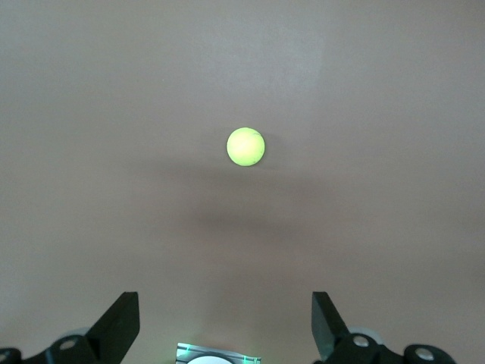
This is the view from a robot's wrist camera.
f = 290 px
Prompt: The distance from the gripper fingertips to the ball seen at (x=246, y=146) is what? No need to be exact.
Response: 36 cm

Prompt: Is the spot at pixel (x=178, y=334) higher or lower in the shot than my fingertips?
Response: lower

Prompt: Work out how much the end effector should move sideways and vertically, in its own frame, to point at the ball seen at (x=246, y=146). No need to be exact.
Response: 1 cm right; 10 cm up

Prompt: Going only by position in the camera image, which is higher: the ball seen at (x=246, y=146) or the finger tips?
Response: the ball seen at (x=246, y=146)

